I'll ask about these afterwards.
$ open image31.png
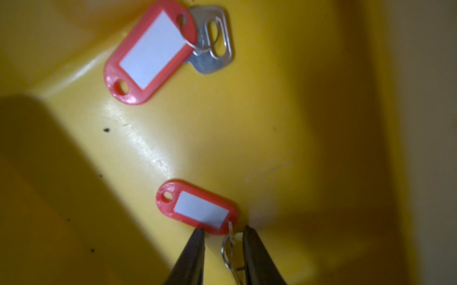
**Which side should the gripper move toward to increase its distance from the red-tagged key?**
Right

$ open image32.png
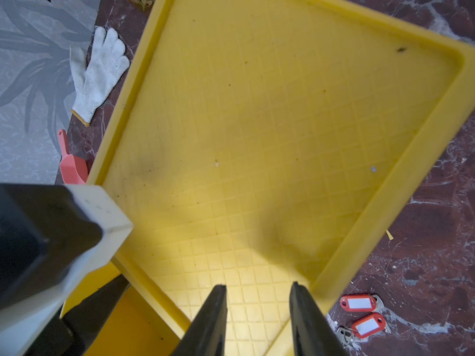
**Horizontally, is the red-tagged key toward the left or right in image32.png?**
Right

